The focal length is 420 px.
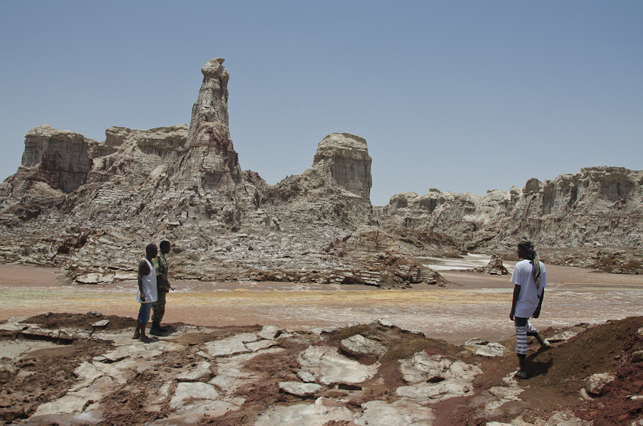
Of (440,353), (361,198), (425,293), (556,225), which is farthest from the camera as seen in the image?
(556,225)

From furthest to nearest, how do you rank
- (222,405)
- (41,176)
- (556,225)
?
1. (556,225)
2. (41,176)
3. (222,405)

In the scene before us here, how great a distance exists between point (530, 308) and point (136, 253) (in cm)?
1997

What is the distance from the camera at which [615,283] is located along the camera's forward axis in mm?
23752

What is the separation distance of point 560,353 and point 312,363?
9.79ft

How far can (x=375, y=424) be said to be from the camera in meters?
3.94

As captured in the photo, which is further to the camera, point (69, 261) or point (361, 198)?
point (361, 198)

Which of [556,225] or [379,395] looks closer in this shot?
[379,395]

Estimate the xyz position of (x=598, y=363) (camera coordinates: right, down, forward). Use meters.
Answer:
(2.72, 1.47, 4.17)

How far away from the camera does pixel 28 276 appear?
1673cm

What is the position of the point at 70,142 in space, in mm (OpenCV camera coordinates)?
(-22179, -6229, 37475)

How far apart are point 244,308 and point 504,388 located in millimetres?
8028

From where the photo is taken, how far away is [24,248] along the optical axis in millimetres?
22351

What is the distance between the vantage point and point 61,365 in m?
5.25

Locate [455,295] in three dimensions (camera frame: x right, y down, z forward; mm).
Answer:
(5089, 3132, 16118)

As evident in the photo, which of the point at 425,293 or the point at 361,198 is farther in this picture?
the point at 361,198

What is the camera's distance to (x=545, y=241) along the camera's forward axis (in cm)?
5521

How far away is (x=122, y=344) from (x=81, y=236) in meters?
18.9

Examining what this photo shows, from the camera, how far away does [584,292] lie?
18.0 metres

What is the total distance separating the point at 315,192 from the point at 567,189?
37.5 metres

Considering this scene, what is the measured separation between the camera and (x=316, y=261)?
21.0 metres

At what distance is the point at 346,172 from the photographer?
45.9m

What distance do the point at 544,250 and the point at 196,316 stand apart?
5198cm
